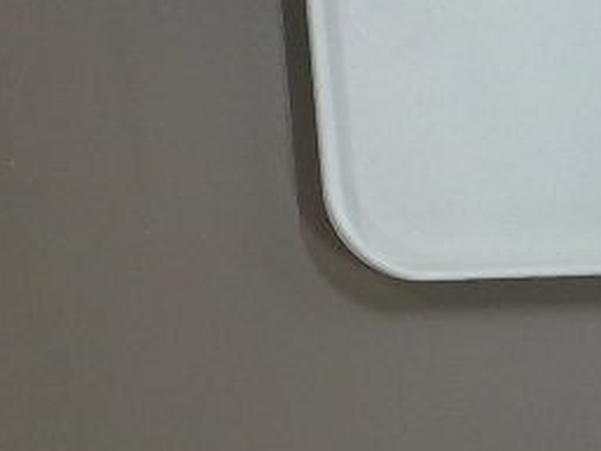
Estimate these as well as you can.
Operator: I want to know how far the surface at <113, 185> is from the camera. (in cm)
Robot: Approximately 37.5 cm
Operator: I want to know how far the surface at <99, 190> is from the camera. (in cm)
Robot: Approximately 37.4 cm
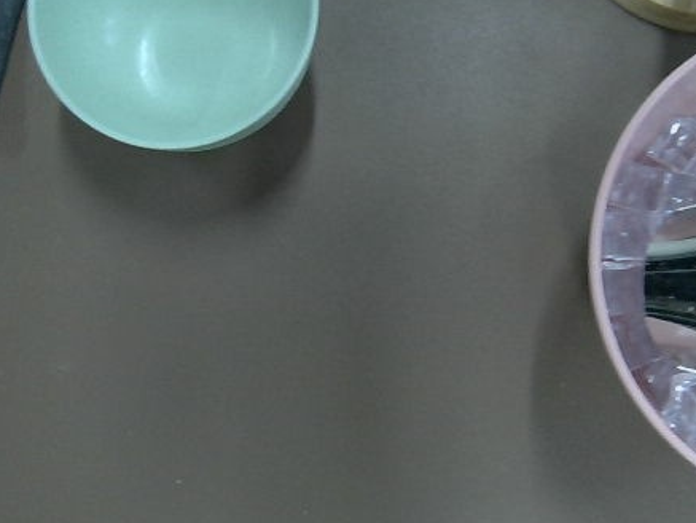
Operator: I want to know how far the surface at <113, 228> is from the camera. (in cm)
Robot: Approximately 39.9 cm
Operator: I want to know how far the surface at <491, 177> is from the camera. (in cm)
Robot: Approximately 37.9 cm
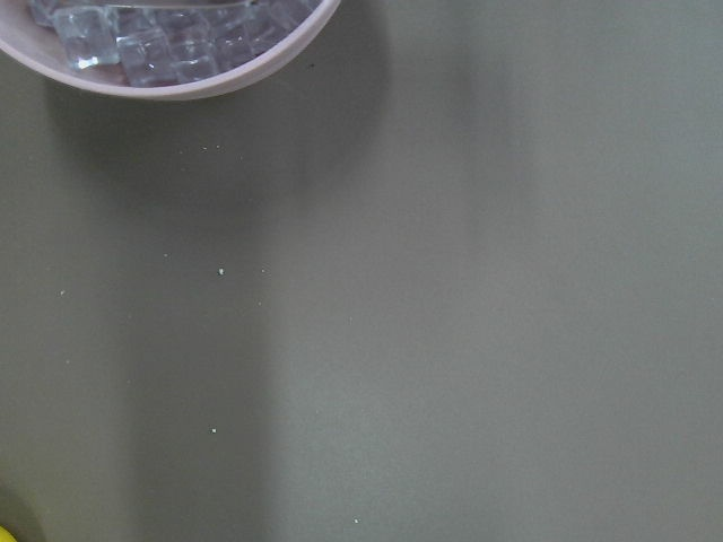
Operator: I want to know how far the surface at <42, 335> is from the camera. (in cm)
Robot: Approximately 32.2 cm
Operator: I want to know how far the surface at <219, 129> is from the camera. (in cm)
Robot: Approximately 31.3 cm
